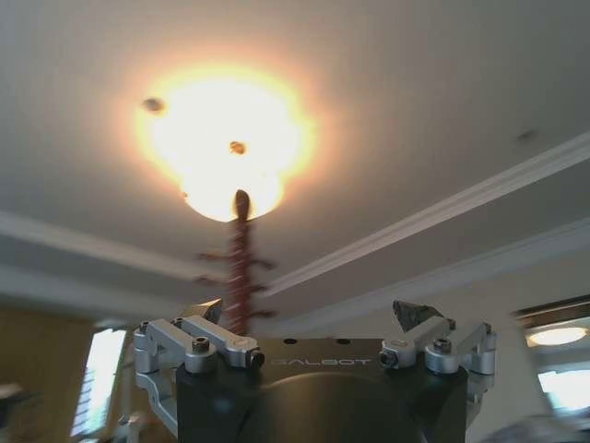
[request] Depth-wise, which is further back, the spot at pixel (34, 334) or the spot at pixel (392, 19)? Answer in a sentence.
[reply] Between the spot at pixel (34, 334) and the spot at pixel (392, 19), the one lying at greater depth is the spot at pixel (34, 334).
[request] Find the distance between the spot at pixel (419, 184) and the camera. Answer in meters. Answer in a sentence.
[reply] From the lens, the spot at pixel (419, 184) is about 2.63 m away.
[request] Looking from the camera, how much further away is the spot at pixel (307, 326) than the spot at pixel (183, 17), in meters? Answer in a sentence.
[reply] How much farther the spot at pixel (307, 326) is than the spot at pixel (183, 17) from the camera: 3.58 m.
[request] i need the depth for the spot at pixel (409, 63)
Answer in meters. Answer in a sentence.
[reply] The z-distance from the camera to the spot at pixel (409, 63) is 1.74 m.
